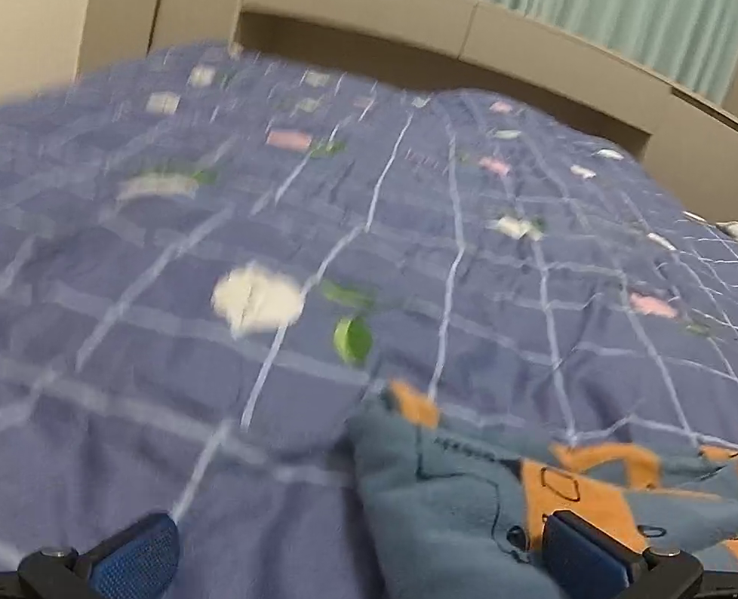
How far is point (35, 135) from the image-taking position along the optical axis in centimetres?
39.0

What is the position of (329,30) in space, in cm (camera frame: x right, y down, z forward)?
(-12.6, -90.1, 172.6)

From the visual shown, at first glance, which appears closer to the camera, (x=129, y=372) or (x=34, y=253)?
(x=129, y=372)

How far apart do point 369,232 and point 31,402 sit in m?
0.245

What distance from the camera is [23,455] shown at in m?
0.141

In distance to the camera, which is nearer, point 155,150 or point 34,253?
point 34,253

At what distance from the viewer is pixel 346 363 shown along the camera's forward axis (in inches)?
8.88

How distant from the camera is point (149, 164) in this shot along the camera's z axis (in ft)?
1.244

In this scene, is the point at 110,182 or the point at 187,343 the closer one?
the point at 187,343

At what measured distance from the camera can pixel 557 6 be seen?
1863mm

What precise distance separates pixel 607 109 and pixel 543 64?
0.249m

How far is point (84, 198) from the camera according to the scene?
0.302 m

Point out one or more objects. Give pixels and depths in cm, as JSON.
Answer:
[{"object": "pants", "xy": [475, 528], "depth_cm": 13.1}, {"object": "bedspread", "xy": [53, 332], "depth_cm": 19.3}]

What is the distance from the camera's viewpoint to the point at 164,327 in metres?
0.213

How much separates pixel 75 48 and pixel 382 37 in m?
1.011

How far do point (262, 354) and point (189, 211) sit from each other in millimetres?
138

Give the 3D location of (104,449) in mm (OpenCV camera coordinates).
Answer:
(-81, 44, 155)

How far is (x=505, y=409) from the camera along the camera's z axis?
9.06 inches
